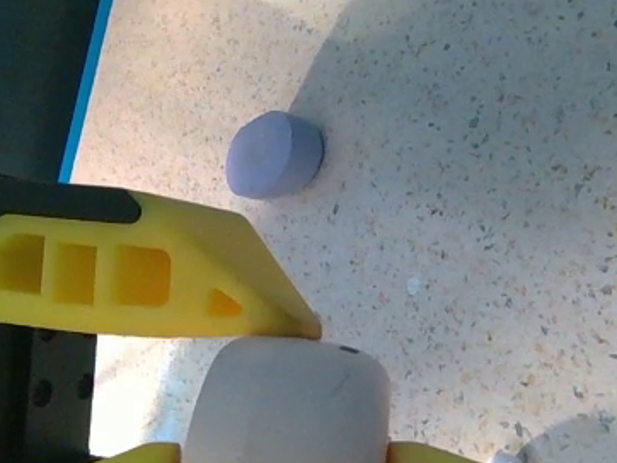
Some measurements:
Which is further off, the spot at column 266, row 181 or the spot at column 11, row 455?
the spot at column 266, row 181
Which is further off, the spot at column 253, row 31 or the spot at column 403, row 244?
the spot at column 253, row 31
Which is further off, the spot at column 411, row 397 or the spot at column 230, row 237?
the spot at column 411, row 397
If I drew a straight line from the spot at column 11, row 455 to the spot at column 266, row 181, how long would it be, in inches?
around 8.1 inches
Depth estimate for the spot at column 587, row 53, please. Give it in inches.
around 9.3 inches
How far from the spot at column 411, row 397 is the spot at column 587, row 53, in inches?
around 5.8 inches
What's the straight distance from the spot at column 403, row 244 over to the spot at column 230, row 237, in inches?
around 7.2 inches
